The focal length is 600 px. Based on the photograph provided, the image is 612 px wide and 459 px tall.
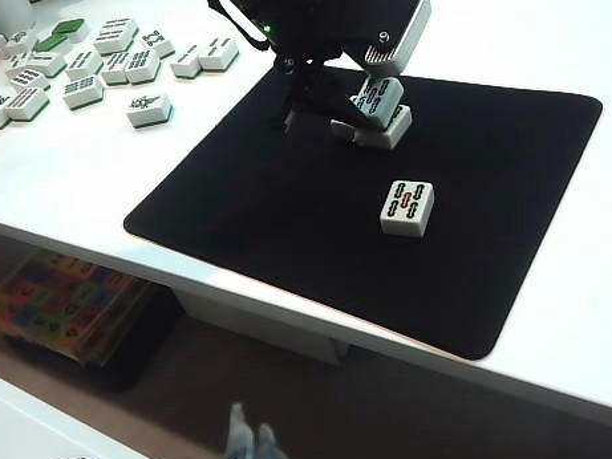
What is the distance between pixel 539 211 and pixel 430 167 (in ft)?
0.34

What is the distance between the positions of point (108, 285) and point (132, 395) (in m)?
0.26

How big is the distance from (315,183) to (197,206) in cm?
11.5

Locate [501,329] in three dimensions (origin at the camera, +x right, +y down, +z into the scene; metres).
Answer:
(0.130, 0.067, 0.404)

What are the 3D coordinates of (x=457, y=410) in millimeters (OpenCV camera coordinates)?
(299, 358, 1208)

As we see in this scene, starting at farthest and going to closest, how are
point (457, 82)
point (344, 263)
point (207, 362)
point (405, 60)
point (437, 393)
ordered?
point (207, 362) → point (437, 393) → point (457, 82) → point (344, 263) → point (405, 60)

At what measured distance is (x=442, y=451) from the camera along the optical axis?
1142 mm

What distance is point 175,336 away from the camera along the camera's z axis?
148.9cm

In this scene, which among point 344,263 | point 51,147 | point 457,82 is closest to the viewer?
point 344,263

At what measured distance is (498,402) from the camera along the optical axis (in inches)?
46.49

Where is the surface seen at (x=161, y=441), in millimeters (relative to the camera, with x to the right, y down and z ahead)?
(-307, 449, 1304)

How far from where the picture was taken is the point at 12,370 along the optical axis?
1543 mm

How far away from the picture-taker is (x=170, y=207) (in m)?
0.58

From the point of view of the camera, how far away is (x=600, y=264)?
42.1cm

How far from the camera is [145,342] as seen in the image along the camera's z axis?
56.91 inches

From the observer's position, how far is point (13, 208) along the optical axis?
64.7cm

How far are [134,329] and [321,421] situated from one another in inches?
19.20

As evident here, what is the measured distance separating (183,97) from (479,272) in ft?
1.43

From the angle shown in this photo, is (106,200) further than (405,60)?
Yes

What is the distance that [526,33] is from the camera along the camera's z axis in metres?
0.64

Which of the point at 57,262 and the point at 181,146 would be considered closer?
the point at 181,146

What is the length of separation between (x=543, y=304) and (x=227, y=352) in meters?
1.09

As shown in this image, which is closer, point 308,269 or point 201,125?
point 308,269
